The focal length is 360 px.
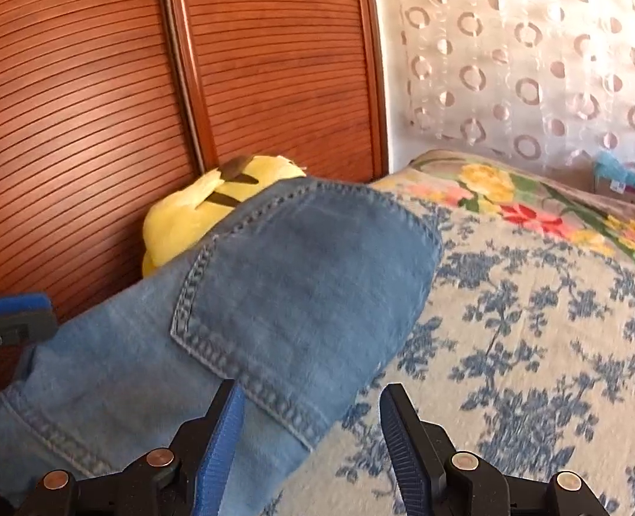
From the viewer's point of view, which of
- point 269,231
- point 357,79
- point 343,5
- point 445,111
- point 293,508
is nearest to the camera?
point 293,508

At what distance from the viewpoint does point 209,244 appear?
204mm

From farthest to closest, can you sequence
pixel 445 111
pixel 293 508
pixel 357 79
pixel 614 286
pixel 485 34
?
1. pixel 445 111
2. pixel 485 34
3. pixel 357 79
4. pixel 614 286
5. pixel 293 508

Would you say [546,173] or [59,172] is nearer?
[59,172]

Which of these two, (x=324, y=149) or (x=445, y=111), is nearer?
(x=324, y=149)

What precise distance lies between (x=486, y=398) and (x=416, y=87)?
2165mm

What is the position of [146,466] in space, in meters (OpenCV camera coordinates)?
(-0.040, 0.048, 0.068)

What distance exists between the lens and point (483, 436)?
0.18 m

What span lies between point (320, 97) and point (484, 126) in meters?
1.26

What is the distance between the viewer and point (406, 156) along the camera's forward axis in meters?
2.27

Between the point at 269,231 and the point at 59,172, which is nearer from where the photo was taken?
the point at 269,231

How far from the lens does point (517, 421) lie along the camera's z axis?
0.592 ft

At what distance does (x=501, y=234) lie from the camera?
1.174 feet

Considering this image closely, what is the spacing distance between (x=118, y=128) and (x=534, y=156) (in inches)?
76.22

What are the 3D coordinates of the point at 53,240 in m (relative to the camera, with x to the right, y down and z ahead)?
(-0.537, -0.051, 0.604)

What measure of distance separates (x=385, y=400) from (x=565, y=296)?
25.1cm

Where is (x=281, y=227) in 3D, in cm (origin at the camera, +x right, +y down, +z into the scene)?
(-2.0, -1.7, 20.6)

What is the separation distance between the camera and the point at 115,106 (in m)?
0.63

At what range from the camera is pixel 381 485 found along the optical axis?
0.16m

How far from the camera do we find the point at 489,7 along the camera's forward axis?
4.697ft

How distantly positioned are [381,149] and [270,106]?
1.871 ft

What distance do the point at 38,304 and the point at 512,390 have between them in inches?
12.13

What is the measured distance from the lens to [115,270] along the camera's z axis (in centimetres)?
73.4
